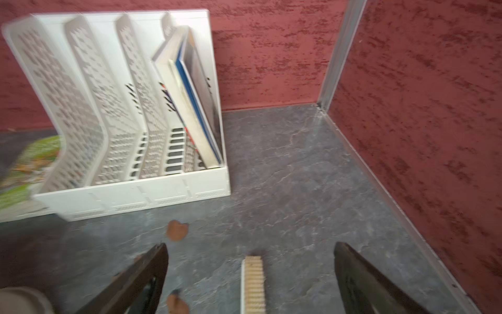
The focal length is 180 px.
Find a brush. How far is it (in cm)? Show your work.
Position in the image: (252, 282)
Edge pixels: (240, 284), (264, 284)
Size in pixels = 264 − 240 = 24 px
Actual size ≈ 3.6 cm
Depth = focal length × actual size / size in pixels = 180 × 3.6 / 24 = 27.0 cm
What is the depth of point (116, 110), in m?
0.478
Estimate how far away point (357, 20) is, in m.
0.485
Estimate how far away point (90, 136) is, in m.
0.424
